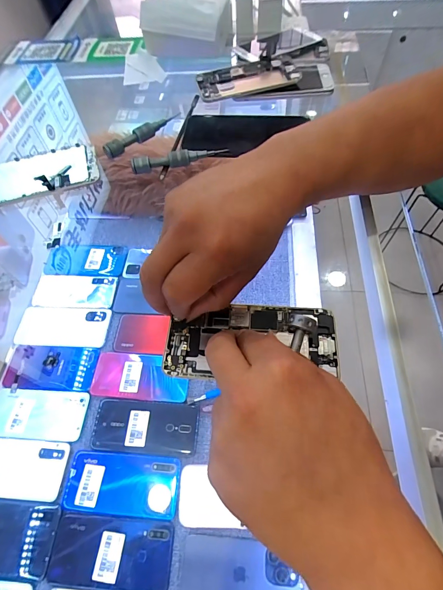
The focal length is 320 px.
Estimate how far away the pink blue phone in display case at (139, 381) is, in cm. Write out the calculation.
Edges: (94, 374), (188, 382)
True size parallel to the image plane ≈ 15.8 cm
Size in the image = √((188 - 94)² + (382 - 374)²) = 94 px
Distance from the camera = focal length × true size / size in the image = 320 × 15.8 / 94 = 53.8 cm
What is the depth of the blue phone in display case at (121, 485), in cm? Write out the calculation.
Edges: (67, 479), (177, 491)
True size parallel to the image plane ≈ 15.8 cm
Size in the image = √((177 - 67)² + (491 - 479)²) = 111 px
Distance from the camera = focal length × true size / size in the image = 320 × 15.8 / 111 = 45.5 cm
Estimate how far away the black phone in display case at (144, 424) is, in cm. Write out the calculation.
Edges: (94, 423), (196, 430)
True size parallel to the image plane ≈ 15.7 cm
Size in the image = √((196 - 94)² + (430 - 423)²) = 102 px
Distance from the camera = focal length × true size / size in the image = 320 × 15.7 / 102 = 49.3 cm
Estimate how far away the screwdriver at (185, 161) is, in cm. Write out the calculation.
Edges: (131, 166), (228, 150)
True size parallel to the image plane ≈ 11.3 cm
Size in the image = √((228 - 131)² + (166 - 150)²) = 98 px
Distance from the camera = focal length × true size / size in the image = 320 × 11.3 / 98 = 36.9 cm
